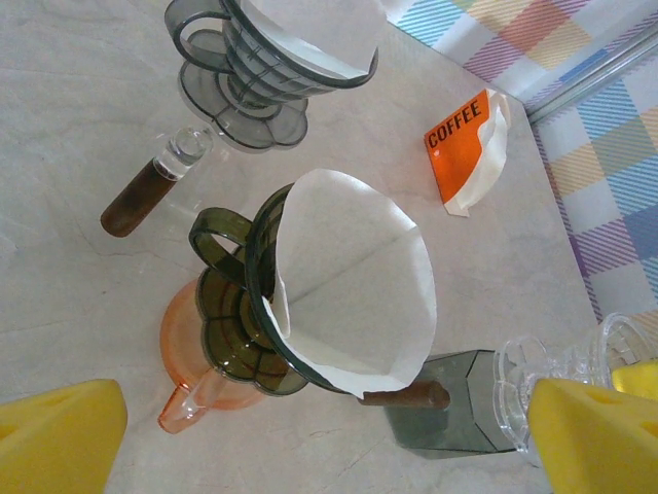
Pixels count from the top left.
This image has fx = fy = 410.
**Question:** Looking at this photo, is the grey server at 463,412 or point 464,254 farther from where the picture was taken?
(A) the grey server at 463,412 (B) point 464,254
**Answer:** (B) point 464,254

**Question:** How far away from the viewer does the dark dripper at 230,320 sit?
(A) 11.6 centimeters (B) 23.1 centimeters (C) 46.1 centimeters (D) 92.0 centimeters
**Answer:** (B) 23.1 centimeters

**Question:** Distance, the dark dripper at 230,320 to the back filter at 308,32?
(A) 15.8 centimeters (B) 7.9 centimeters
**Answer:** (A) 15.8 centimeters

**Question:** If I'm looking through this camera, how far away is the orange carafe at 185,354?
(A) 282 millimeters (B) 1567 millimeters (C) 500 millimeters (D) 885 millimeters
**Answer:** (A) 282 millimeters

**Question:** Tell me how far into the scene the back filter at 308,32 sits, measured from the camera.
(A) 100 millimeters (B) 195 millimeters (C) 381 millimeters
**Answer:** (B) 195 millimeters

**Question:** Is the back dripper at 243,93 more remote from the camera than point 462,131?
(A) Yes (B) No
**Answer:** (B) No

